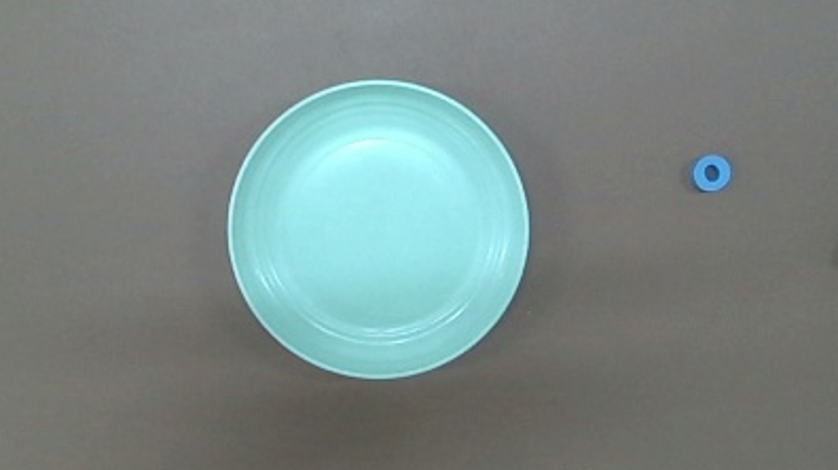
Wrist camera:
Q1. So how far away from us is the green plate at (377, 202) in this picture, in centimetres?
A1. Roughly 55.8 cm from the viewpoint.

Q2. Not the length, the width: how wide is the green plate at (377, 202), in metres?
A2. Around 0.196 m, I'd say.

